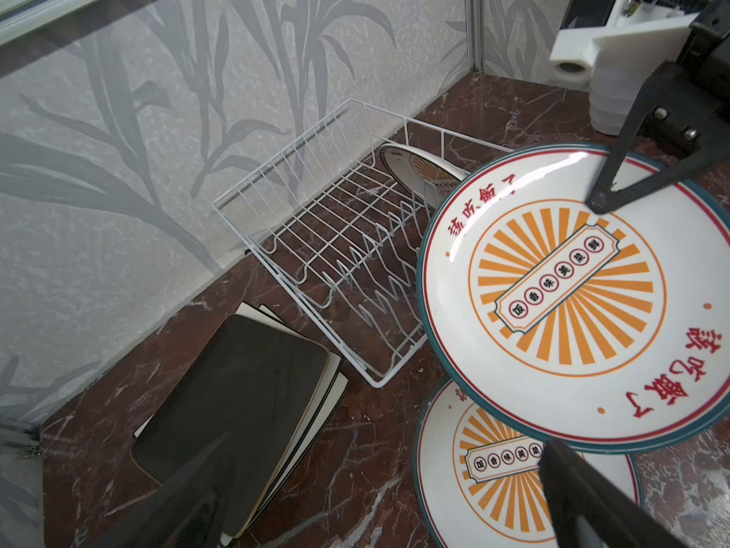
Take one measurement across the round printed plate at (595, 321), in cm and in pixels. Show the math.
Actual size ≈ 17.0 cm
Opposite edges: (537, 438), (629, 204)
Size in the image = √((629 − 537)² + (438 − 204)²) = 251 px
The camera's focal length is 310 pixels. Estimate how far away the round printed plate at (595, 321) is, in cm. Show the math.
Depth = focal length × actual size ÷ size in the image = 310 × 17.0 ÷ 251 = 21.0 cm
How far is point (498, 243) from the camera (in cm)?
24.6
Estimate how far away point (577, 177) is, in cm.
23.8
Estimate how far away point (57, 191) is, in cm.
44.2
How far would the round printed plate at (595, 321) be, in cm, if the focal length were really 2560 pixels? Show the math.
Depth = focal length × actual size ÷ size in the image = 2560 × 17.0 ÷ 251 = 173.4 cm
